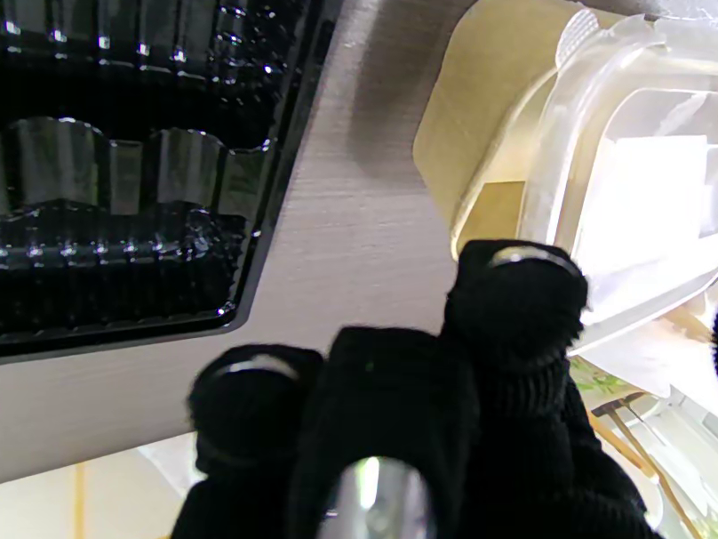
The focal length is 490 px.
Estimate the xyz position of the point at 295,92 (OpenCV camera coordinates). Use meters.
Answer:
(-0.017, -0.050, 0.139)

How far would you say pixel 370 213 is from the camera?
25.3 cm

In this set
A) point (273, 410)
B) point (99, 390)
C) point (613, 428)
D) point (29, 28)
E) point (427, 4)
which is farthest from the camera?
point (613, 428)

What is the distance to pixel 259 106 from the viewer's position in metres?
0.154

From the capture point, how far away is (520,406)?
0.210 ft

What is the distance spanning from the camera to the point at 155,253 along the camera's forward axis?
21.5cm

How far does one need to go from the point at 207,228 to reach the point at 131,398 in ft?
0.477

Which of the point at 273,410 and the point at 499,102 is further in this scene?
the point at 499,102

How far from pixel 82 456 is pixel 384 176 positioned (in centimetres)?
26.1

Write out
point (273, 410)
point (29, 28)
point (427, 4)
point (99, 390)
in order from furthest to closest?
point (99, 390) → point (427, 4) → point (29, 28) → point (273, 410)

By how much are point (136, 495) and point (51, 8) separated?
288 millimetres

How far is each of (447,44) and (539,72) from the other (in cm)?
5.5

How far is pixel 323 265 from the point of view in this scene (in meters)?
0.272

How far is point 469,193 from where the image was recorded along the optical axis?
176 mm

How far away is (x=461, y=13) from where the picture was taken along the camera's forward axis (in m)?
0.179

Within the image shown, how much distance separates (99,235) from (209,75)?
0.081 m

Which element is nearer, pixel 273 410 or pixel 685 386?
pixel 273 410

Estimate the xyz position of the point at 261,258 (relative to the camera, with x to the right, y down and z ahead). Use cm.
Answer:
(-3.5, -0.4, 19.0)

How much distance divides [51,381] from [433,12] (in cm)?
24.7

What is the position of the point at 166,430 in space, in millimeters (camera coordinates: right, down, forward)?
(-125, 106, 351)

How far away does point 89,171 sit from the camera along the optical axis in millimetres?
148

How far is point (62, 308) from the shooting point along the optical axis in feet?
0.645

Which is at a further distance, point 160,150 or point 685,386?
point 685,386
